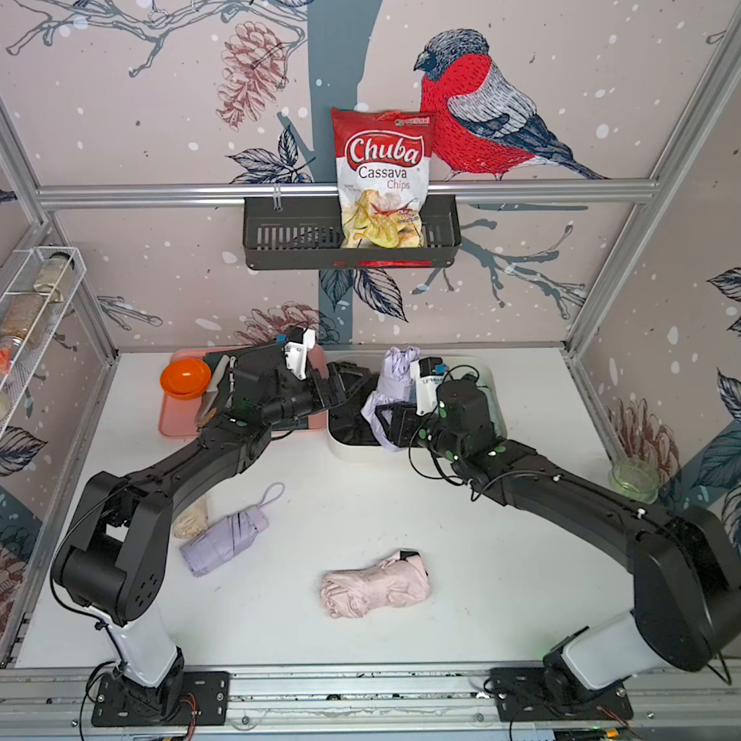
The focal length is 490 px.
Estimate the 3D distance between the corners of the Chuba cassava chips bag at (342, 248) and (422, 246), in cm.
14.5
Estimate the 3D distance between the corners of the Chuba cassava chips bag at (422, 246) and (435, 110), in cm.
22.5
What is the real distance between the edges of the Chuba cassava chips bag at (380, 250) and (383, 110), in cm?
23.3
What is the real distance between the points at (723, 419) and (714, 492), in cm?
13.3
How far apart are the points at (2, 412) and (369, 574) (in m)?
0.62
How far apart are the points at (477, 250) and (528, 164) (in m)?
0.20
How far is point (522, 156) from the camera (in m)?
0.93
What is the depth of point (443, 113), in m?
0.87
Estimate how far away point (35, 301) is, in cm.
81.3
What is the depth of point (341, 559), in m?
0.89
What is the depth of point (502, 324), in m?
1.24
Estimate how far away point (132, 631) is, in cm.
53.8
